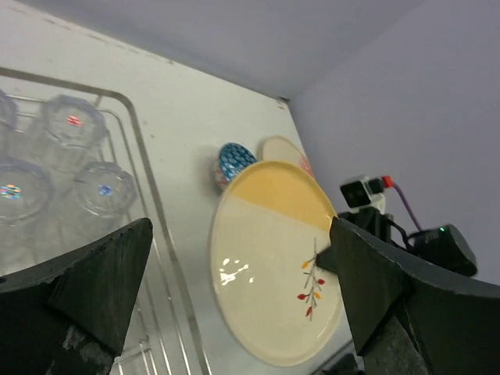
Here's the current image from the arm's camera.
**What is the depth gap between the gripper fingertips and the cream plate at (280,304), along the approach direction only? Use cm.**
About 3.2 cm.

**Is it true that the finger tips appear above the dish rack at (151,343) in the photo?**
Yes.

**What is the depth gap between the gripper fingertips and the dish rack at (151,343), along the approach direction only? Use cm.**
About 3.6 cm.

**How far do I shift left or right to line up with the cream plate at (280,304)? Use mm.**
Right by 33 mm.

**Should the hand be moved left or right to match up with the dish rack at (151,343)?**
Left.

